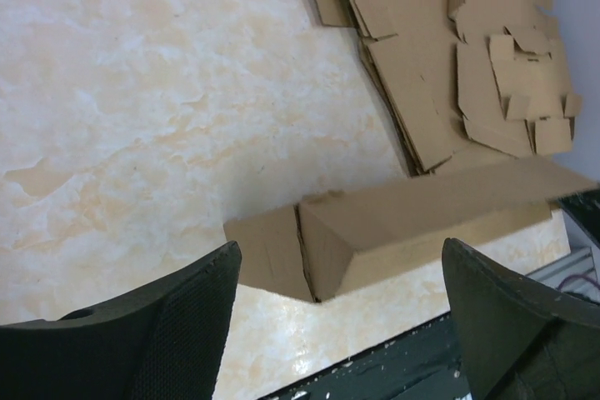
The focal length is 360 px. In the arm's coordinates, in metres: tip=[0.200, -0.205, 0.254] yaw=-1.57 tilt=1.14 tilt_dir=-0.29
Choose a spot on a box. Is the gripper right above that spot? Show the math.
Box: pixel (341, 241)
Spot straight below the gripper: (214, 259)
Gap right in the picture: about 0.016 m
Gap up in the picture: about 0.005 m
Picture right, in the arm's axes = (cos(yaw), sin(yaw)) = (cos(-1.57), sin(-1.57)) = (0.001, -1.000)
Picture up, in the arm's axes = (-sin(yaw), cos(yaw)) = (1.000, 0.001)
Move = gap right * picture right + gap up * picture up = 0.016 * (0.001, -1.000) + 0.005 * (1.000, 0.001) = (0.005, -0.016) m
New position = tip + move = (0.200, -0.205) + (0.005, -0.016) = (0.205, -0.221) m
Length of the move = sqrt(0.005^2 + (-0.016)^2) = 0.017 m
Lined up (within 0.02 m)? 0.017 < 0.02, so yes
